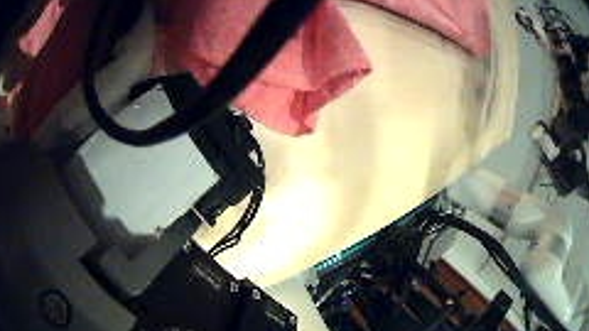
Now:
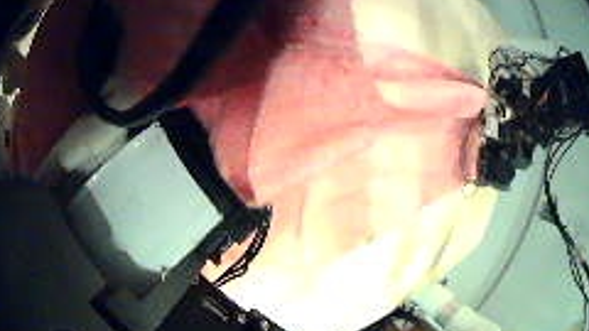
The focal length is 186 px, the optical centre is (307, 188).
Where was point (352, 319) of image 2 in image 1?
[382, 178]
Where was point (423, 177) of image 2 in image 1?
out of view
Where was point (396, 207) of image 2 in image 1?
out of view
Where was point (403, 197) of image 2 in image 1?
out of view
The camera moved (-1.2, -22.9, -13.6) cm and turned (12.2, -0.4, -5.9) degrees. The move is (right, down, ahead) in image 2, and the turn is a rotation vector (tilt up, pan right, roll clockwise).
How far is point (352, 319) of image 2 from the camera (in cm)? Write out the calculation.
Match in image 1: (382, 178)
Lens distortion: too large to triangulate
Depth ≈ 32.1 cm
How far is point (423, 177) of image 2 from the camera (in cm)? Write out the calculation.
Match in image 1: out of view, so can't triangulate
Depth ≈ 24.5 cm
